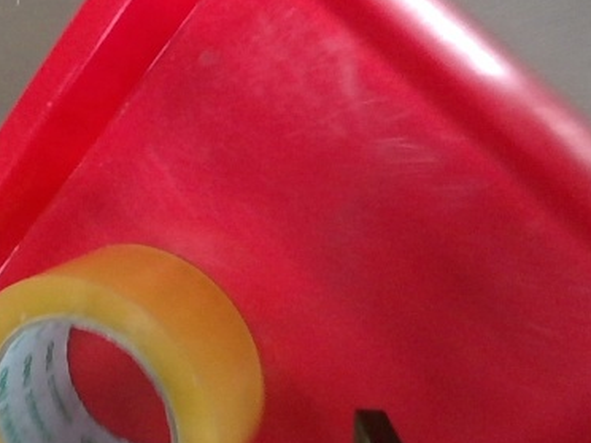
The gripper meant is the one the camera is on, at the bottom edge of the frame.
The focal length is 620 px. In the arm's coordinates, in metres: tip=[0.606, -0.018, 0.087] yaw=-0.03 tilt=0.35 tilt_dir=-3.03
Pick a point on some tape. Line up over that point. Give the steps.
Tape: at (181, 338)
Where the gripper would land: (266, 312)
Gap right in the picture: about -0.018 m
Gap up in the picture: about 0.004 m
Picture right, in the arm's axes = (cos(yaw), sin(yaw)) = (cos(-0.03), sin(-0.03)) = (1.000, -0.030)
Picture up, in the arm's axes = (-sin(yaw), cos(yaw)) = (0.030, 1.000)
Move = gap right * picture right + gap up * picture up = -0.018 * (1.000, -0.030) + 0.004 * (0.030, 1.000) = (-0.018, 0.005) m
New position = tip + move = (0.606, -0.018) + (-0.018, 0.005) = (0.588, -0.013) m
Length of the move = sqrt((-0.018)^2 + 0.005^2) = 0.019 m
Lined up to begin with (within 0.02 m)? 0.019 < 0.02, so yes
